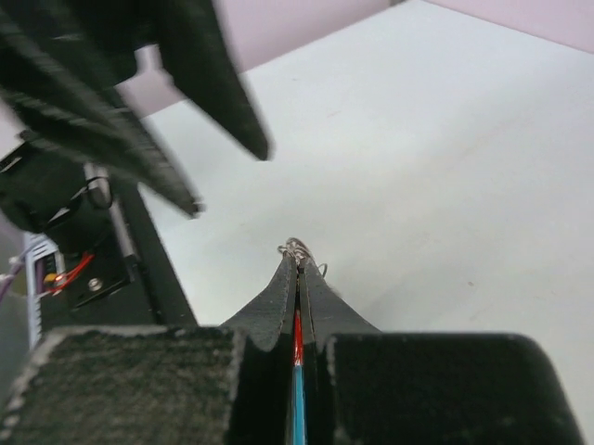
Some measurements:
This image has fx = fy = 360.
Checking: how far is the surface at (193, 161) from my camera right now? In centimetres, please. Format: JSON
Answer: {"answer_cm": 54.6}
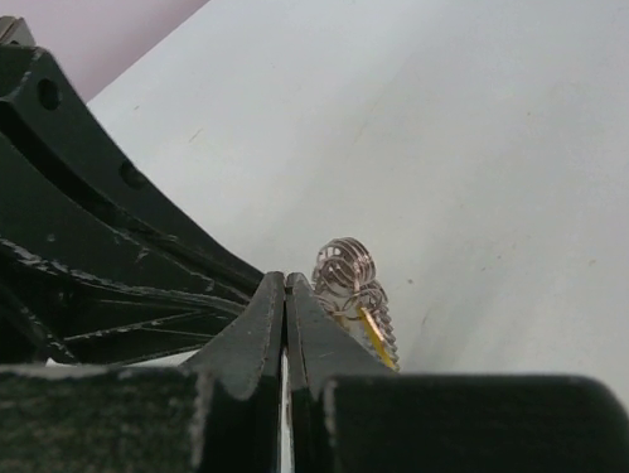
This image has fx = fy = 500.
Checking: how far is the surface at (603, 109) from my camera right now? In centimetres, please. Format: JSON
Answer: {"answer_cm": 45.9}
